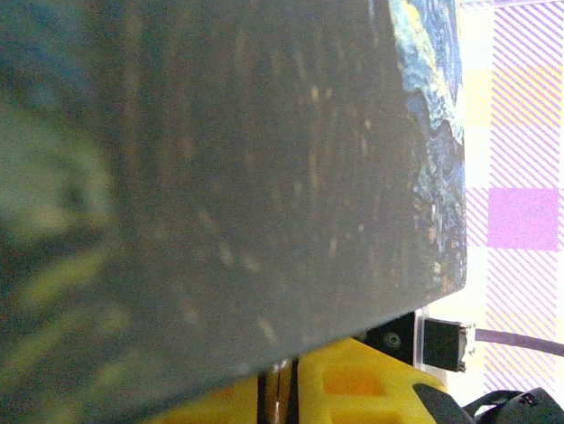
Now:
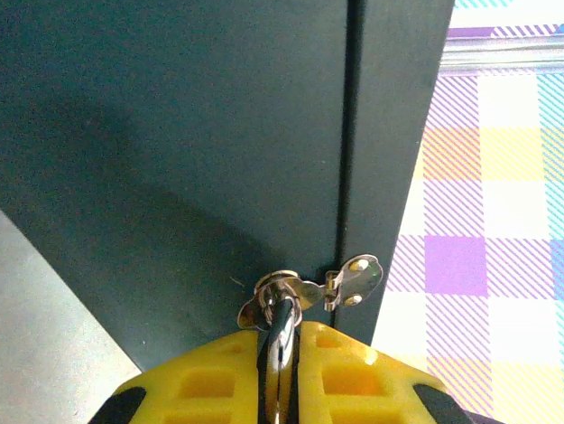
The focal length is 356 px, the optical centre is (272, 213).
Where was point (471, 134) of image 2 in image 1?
[550, 71]
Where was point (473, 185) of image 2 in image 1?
[549, 131]
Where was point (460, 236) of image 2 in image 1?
[530, 188]
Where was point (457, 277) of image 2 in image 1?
[524, 232]
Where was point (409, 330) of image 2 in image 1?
[468, 284]
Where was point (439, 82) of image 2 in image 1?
[515, 12]
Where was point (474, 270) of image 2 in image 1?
[544, 224]
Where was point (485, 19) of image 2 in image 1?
out of view
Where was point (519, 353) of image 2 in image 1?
out of view
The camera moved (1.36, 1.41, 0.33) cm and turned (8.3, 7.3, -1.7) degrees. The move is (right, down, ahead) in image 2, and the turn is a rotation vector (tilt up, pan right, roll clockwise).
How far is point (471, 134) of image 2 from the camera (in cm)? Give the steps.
In image 1: (550, 71)
Lens distortion: small
Corrected for the turn = (550, 71) rotated by (-8.3, -7.3, 1.7) degrees = (477, 143)
Disparity in y = 143 - 134 = 9 px, too small to triangulate
Depth by eye ~ 56.3 cm
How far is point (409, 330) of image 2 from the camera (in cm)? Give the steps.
In image 1: (468, 284)
Lens distortion: small
Corrected for the turn = (468, 284) rotated by (-8.3, -7.3, 1.7) degrees = (416, 339)
Disparity in y = 339 - 330 = 9 px, too small to triangulate
Depth by eye ~ 52.2 cm
